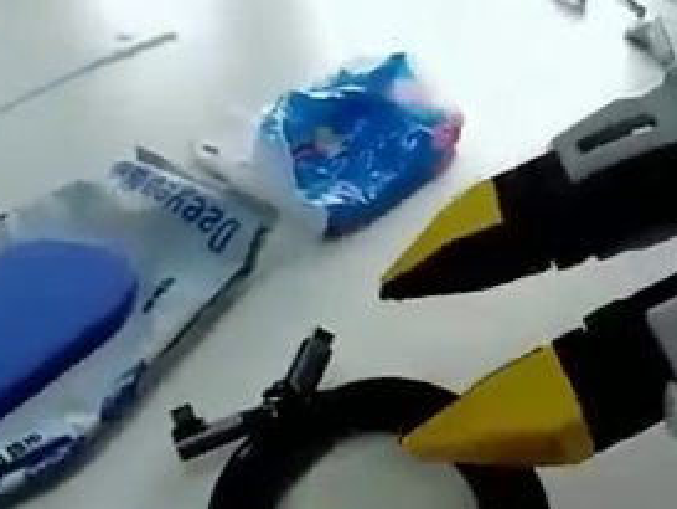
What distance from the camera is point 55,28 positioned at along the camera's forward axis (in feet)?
1.544

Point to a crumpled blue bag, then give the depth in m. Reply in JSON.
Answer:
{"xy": [363, 140], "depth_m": 0.285}

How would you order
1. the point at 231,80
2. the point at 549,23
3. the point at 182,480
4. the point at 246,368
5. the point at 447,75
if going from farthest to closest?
the point at 549,23, the point at 447,75, the point at 231,80, the point at 246,368, the point at 182,480

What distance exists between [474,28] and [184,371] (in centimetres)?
49.8

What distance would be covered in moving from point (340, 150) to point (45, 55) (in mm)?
320

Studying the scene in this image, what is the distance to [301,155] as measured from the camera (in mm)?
255

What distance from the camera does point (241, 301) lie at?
0.209m

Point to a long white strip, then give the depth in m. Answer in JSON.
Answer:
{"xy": [16, 108], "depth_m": 0.332}

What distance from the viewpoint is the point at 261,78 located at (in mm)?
368

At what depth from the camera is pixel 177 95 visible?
0.341 metres

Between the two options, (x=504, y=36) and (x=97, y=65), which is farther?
(x=504, y=36)

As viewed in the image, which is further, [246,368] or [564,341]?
[246,368]

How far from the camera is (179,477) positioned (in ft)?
0.496

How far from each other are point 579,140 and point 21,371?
7.77 inches

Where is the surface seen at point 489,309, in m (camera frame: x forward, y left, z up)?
(0.223, -0.067, -0.022)

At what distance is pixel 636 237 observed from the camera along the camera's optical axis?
125 mm

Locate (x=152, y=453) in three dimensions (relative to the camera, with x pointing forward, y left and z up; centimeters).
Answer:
(15.6, 6.0, -6.5)

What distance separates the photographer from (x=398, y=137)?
11.40 inches

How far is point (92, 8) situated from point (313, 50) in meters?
0.301

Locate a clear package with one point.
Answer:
(16, 343)
